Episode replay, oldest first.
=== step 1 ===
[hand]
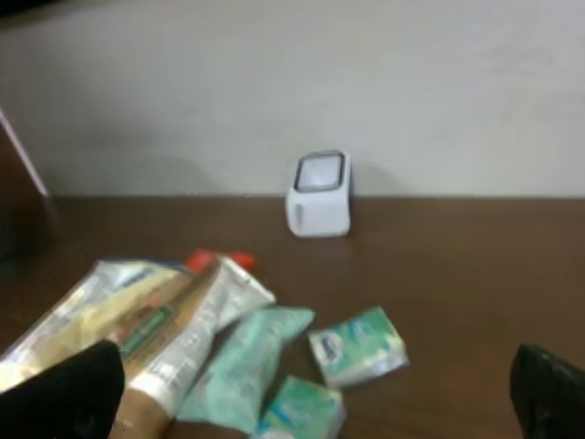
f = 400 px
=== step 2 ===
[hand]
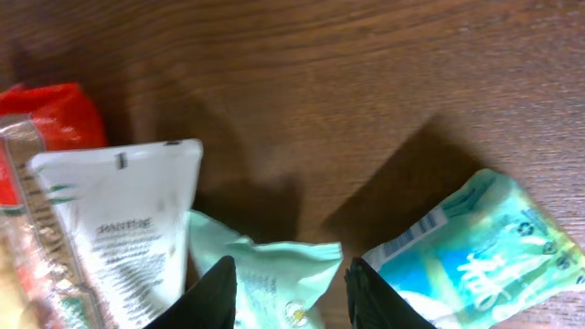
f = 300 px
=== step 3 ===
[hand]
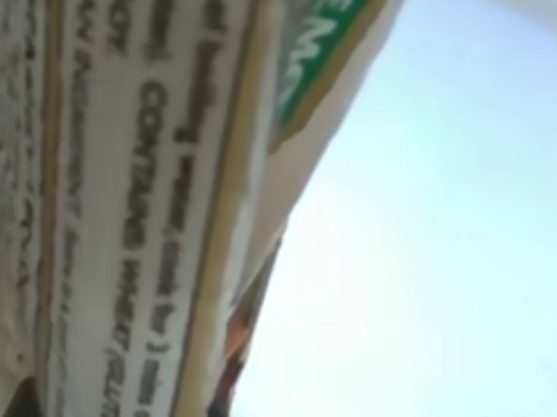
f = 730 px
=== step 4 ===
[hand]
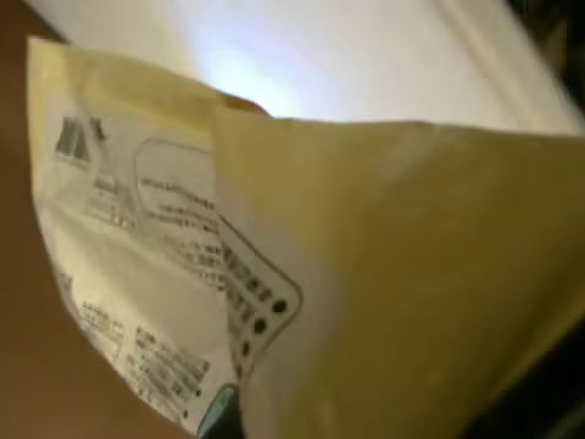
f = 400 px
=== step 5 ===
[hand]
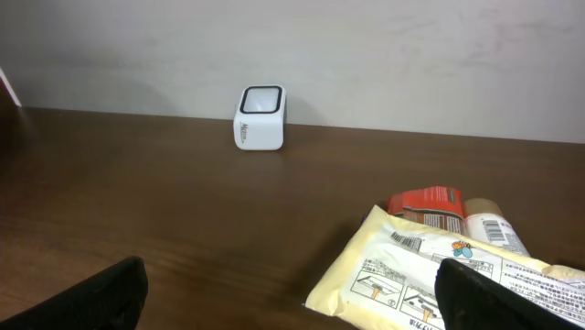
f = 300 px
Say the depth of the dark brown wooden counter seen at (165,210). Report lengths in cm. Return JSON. {"answer_cm": 40.7}
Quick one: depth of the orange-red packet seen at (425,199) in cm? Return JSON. {"answer_cm": 32.0}
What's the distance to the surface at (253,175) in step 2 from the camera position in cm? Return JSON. {"answer_cm": 16.2}
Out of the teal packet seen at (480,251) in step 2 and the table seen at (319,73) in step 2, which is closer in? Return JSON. {"answer": "teal packet"}
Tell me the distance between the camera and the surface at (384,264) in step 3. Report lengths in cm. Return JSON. {"answer_cm": 40.4}
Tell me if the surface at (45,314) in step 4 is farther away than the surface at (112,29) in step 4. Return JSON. {"answer": false}
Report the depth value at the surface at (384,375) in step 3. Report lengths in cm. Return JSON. {"answer_cm": 46.8}
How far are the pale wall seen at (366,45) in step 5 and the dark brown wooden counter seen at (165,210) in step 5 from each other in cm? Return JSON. {"answer_cm": 44.1}
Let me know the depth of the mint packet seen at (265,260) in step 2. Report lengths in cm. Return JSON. {"answer_cm": 13.0}
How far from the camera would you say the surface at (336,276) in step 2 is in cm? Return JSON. {"answer_cm": 16.2}
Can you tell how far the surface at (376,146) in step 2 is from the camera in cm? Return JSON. {"answer_cm": 14.0}
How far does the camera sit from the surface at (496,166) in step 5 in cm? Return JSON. {"answer_cm": 46.6}
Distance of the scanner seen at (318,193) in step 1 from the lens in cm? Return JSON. {"answer_cm": 56.0}
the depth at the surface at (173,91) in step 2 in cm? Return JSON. {"answer_cm": 16.3}
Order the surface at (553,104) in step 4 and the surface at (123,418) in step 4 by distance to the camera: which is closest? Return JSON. {"answer": "surface at (553,104) in step 4"}
